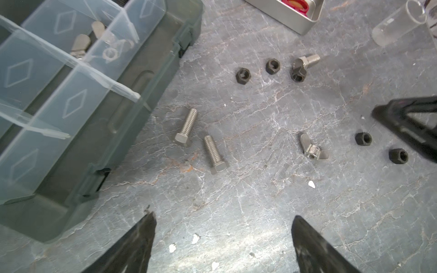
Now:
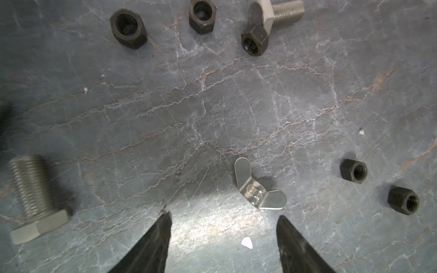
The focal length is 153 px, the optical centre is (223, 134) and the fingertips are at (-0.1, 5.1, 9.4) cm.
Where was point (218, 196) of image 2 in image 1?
[291, 156]
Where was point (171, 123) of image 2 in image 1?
[263, 118]
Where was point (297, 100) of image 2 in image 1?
[323, 102]
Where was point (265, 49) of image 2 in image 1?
[304, 78]
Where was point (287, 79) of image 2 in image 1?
[316, 92]
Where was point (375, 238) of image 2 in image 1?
[388, 183]
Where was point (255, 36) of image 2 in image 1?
[301, 73]
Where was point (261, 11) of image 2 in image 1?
[302, 62]
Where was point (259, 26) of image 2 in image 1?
[302, 68]
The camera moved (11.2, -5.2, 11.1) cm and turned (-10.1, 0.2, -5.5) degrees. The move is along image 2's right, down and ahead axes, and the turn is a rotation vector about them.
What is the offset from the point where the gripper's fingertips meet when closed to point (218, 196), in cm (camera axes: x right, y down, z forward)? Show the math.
Match in image 1: (291, 156)
Lens distortion: small
With the camera's turn undone = (291, 156) rotated by (10.1, -0.2, 5.5) degrees = (288, 135)
Disparity in x = 288 - 218 = 70 px
Pixels from centre = 288 - 223 = 65 px
Depth = (focal length * move right - pixels from centre * move ahead) / disparity = (153 * 11.2 - 65 * 11.1) / 70 = (1713.6 - 721.5) / 70 = 992.1 / 70 = 14.2 cm
Right of the camera ~ -0.5 cm
Down from the camera ~ 5.3 cm
Offset = (right, down, depth) - fingertips = (-0.5, 5.3, 14.2) - (-0.1, 5.1, 9.4) = (-0.4, 0.2, 4.8) cm
Is that point where the fingertips would close? no
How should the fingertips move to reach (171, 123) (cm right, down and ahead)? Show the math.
Match in image 1: (263, 118)
Lens distortion: small
With the camera's turn undone = (263, 118) rotated by (10.1, -0.2, 5.5) degrees = (266, 94)
Disparity in x = 266 - 171 = 95 px
Pixels from centre = 266 - 223 = 43 px
Depth = (focal length * move right - pixels from centre * move ahead) / disparity = (153 * 11.2 - 43 * 11.1) / 95 = (1713.6 - 477.3) / 95 = 1236.3 / 95 = 13.0 cm
Right of the camera = (x - centre x) * depth / focal length = (171 - 223) * 13.0 / 153 = -4.4 cm
Down from the camera = (y - centre y) * depth / focal length = (123 - 134) * 13.0 / 153 = -0.9 cm
Offset = (right, down, depth) - fingertips = (-4.4, -0.9, 13.0) - (-0.1, 5.1, 9.4) = (-4.3, -6.0, 3.6) cm
Is that point where the fingertips would close? no
